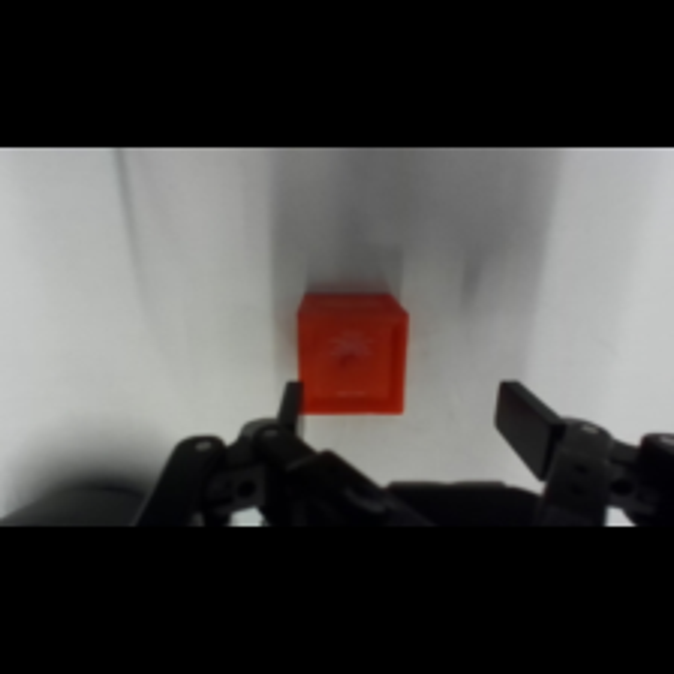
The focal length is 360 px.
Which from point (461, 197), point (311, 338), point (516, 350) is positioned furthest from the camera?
point (516, 350)

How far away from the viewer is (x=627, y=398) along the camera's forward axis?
238 mm

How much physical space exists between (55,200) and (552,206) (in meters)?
0.282

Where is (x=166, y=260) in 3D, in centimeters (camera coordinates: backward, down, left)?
(-21.5, -4.8, 10.1)

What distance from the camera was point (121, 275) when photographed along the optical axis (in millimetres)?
217

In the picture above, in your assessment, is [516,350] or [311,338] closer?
[311,338]

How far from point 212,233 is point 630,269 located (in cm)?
24.7

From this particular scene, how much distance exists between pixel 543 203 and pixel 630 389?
136 millimetres

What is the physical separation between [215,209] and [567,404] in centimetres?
25.2

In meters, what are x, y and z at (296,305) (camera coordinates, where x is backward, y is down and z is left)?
(-0.222, -0.022, 0.026)

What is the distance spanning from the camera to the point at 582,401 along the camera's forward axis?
23.9cm

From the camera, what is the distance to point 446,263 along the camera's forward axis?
21.5 cm

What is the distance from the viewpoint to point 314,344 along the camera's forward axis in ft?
0.599

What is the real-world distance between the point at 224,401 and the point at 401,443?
12.2 centimetres

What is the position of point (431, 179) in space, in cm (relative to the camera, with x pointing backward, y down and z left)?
(-20.3, -9.1, -5.2)

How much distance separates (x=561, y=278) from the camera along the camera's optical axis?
0.218 meters

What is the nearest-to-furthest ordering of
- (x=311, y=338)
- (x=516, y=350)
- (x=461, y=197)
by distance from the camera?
(x=311, y=338) → (x=461, y=197) → (x=516, y=350)

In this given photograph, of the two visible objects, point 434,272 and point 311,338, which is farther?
point 434,272

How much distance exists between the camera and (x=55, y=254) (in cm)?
21.4

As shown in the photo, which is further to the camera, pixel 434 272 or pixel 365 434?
pixel 365 434

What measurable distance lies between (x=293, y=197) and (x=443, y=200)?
8.5 cm

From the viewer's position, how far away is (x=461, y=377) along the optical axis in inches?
9.23

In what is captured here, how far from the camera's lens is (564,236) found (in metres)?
0.211
